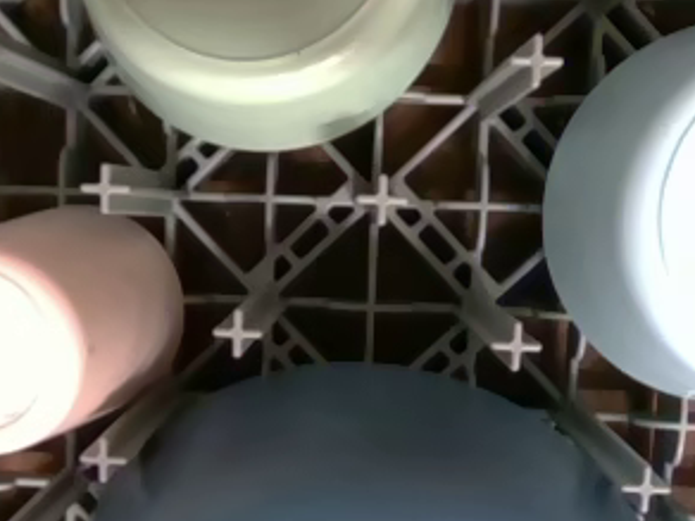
Is the surface at (x=165, y=434) farther from the camera than the surface at (x=129, y=22)? True or false?
true

Out of the surface at (x=543, y=281) and the surface at (x=386, y=93), which is closer in?
the surface at (x=386, y=93)

Do you think the surface at (x=282, y=77) or the surface at (x=448, y=293) is closer to the camera?
the surface at (x=282, y=77)

I'd like the distance from the camera to the surface at (x=610, y=443).
23.2 cm

From the surface at (x=386, y=93), how far is the surface at (x=165, y=434)?
12.5 cm

